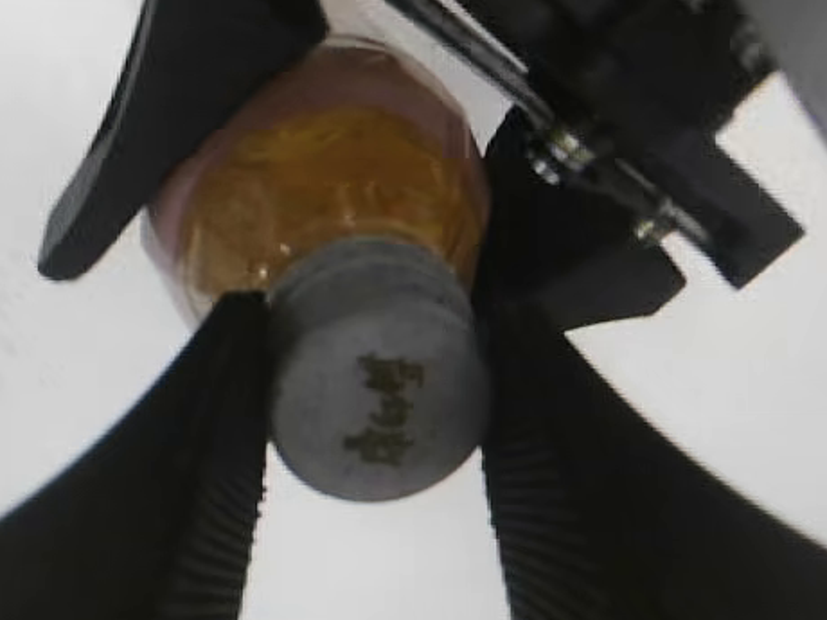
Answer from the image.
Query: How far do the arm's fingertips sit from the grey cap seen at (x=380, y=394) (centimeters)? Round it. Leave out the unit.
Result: 2
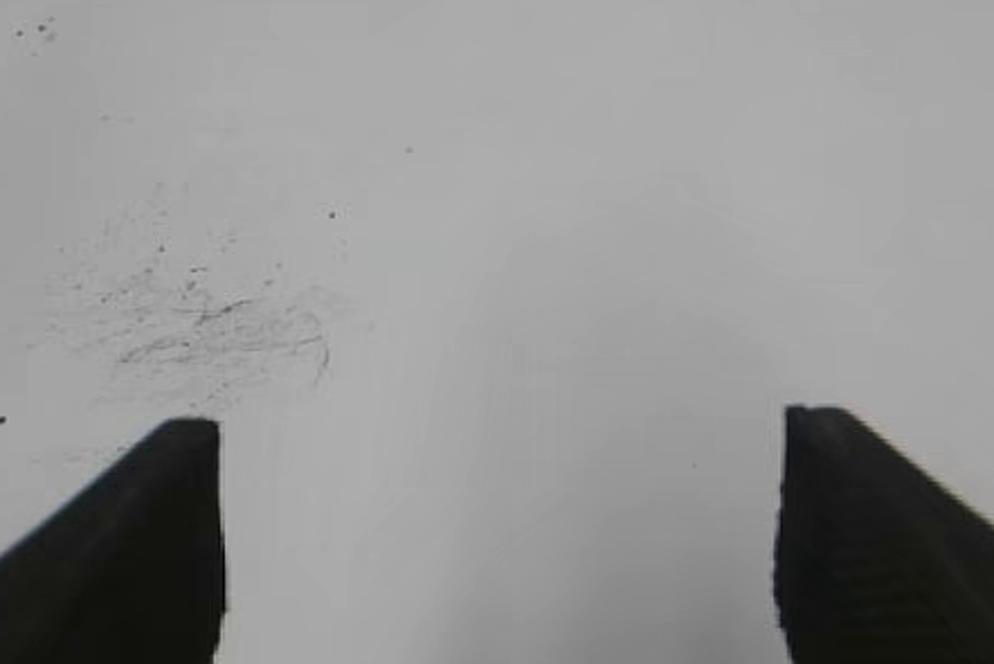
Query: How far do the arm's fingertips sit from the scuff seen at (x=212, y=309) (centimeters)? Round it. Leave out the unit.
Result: 30
